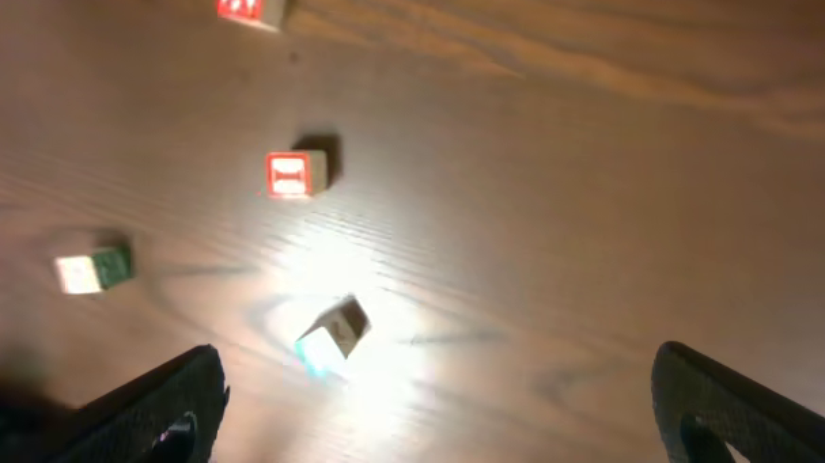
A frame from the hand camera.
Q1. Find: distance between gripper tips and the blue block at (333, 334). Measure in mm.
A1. about 241 millimetres

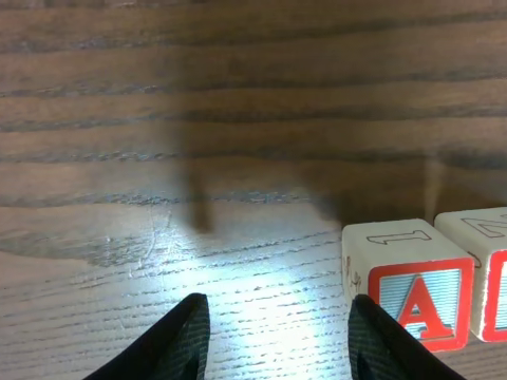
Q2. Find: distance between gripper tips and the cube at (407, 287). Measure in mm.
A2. about 37 millimetres

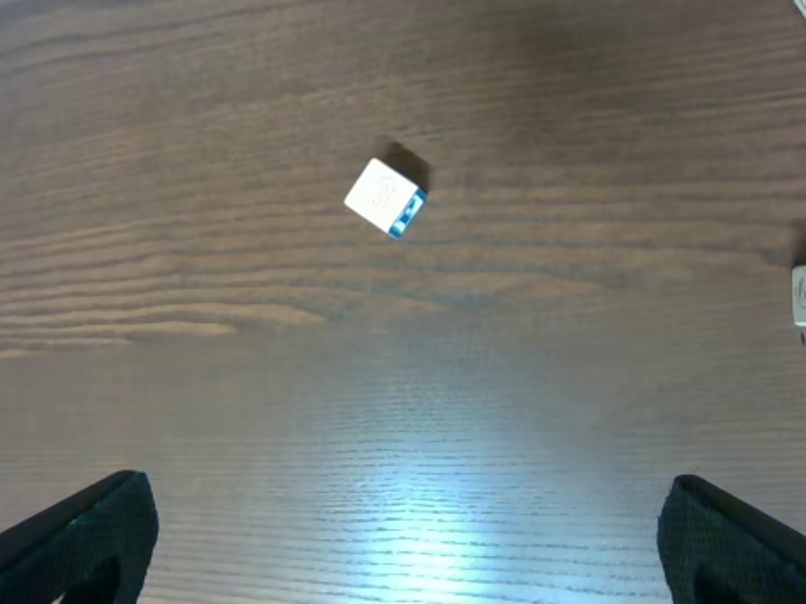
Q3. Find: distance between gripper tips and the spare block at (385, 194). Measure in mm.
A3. about 222 millimetres

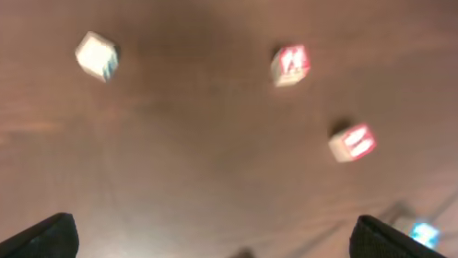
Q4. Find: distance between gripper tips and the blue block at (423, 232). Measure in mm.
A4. about 345 millimetres

